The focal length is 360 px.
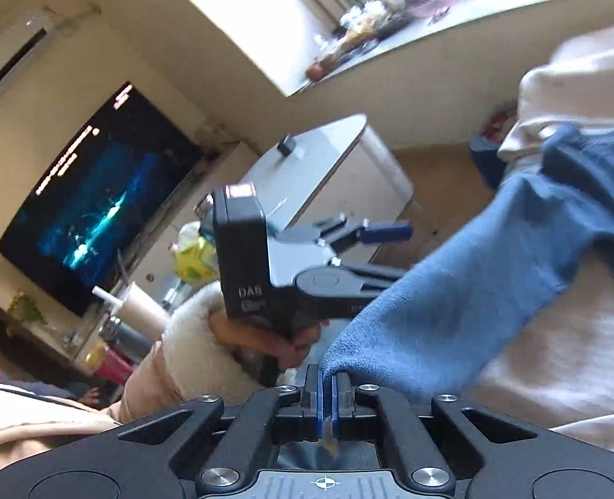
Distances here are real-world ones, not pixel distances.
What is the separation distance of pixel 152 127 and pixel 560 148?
2469 millimetres

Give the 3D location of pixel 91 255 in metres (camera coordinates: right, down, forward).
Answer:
(-1.491, 0.005, 2.164)

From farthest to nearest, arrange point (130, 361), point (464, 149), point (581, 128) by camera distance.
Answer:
point (464, 149) > point (130, 361) > point (581, 128)

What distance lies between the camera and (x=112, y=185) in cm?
217.5

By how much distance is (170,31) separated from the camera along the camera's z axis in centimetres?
169.8

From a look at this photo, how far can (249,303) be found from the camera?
9.88 inches

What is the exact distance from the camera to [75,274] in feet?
6.975

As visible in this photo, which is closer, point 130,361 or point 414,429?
point 414,429

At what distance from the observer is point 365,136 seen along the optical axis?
2.839 ft

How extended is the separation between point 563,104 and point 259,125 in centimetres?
187.1

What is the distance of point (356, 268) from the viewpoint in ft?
0.853

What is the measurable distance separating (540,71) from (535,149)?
0.162 meters

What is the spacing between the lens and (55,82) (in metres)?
1.851

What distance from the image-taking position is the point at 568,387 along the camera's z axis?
241 mm

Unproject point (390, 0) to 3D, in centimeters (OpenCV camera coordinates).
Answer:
(33.9, -109.9, 125.7)

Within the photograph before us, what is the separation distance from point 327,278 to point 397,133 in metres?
1.305

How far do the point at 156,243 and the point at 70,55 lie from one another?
5.180 ft

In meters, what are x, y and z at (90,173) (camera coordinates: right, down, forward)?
(-1.470, -0.548, 2.088)

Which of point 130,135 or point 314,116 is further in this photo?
point 130,135

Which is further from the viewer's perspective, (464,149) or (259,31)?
(259,31)

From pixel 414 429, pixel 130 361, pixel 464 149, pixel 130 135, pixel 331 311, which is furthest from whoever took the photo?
pixel 130 135

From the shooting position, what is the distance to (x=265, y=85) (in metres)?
1.690

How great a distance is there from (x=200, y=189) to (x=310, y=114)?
93.8 centimetres
